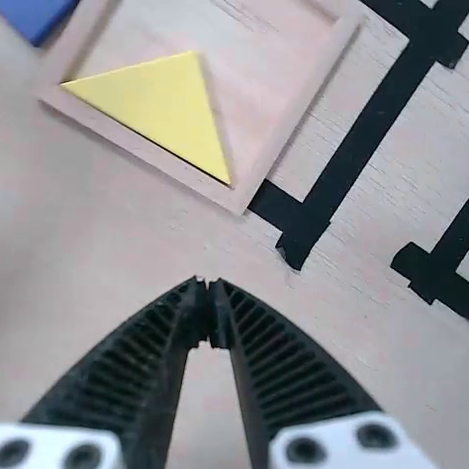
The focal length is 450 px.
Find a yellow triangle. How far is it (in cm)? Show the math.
Location: (165, 103)
Edge pixels: (144, 137), (195, 51)
Size in the image = sqrt((195 - 144)^2 + (137 - 51)^2) = 100 px
Real size: about 4.9 cm
Depth = focal length * real size / size in the image = 450 * 4.9 / 100 = 22.1 cm
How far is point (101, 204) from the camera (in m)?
0.24
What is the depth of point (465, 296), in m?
0.26
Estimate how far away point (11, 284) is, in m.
0.24
